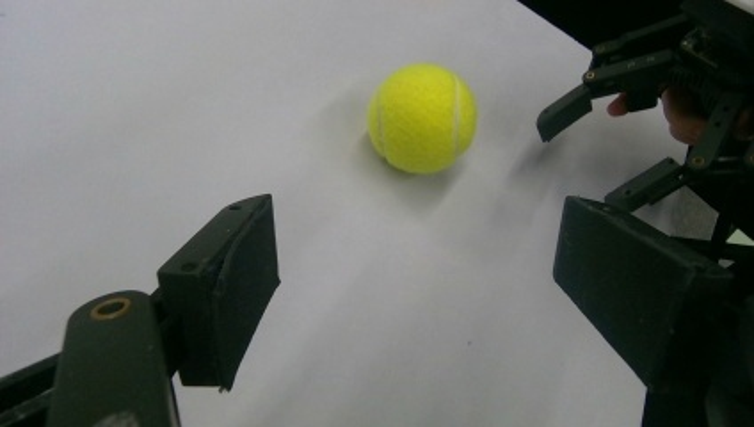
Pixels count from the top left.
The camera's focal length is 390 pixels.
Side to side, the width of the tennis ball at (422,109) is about 0.060 m.
